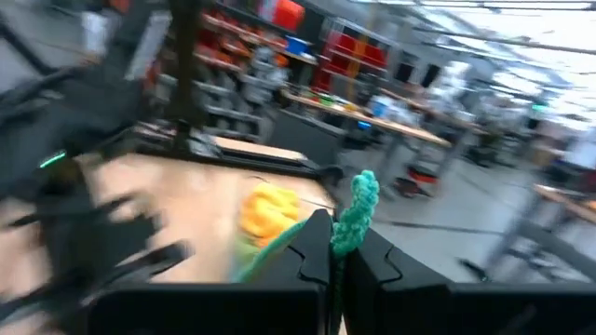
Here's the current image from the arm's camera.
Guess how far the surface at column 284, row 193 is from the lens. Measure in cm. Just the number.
48.7
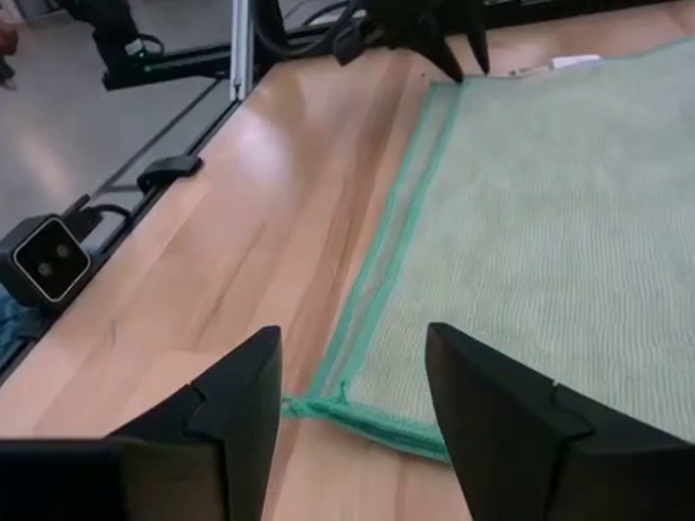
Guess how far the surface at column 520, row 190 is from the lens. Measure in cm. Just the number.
30.1
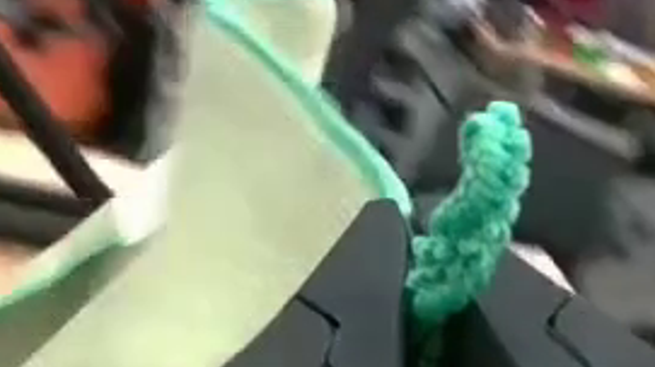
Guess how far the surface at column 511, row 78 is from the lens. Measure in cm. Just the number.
242.0
